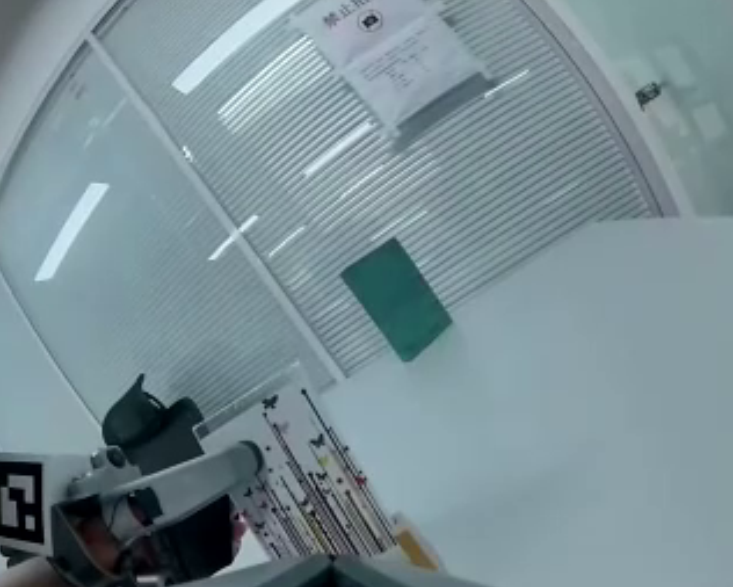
### What's the z-distance of the surface at <469, 567> from the camera, in cm?
20.8cm

### Please report the distance between the lens and the surface at <437, 330>. I need it in cm.
83.8cm

### Could you estimate how far the surface at <226, 272> is from the camera, in cm?
110.1cm

### Between the surface at <372, 367> and the surface at <372, 502>, which is further from where the shot was taken?
the surface at <372, 367>

### Estimate the camera's range to the surface at <344, 112>. I need it in cm.
100.2cm

### What's the range from the camera to the surface at <163, 205>, in cm?
110.7cm

